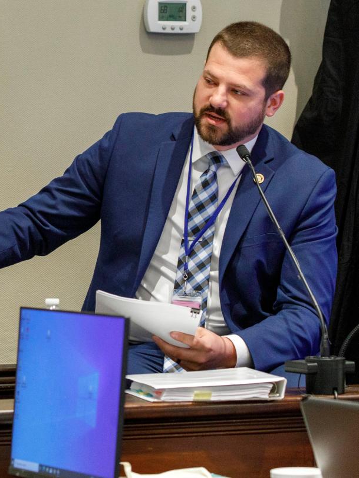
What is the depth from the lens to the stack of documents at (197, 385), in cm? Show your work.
Opposite edges: (129, 387), (286, 383)
Real size parallel to the image plane ≈ 28.8 cm
Size in the image = √((286 - 129)² + (387 - 383)²) = 157 px
Focal length ≈ 1860 px
Depth = focal length · real size / size in the image = 1860 · 28.8 / 157 = 341.2 cm
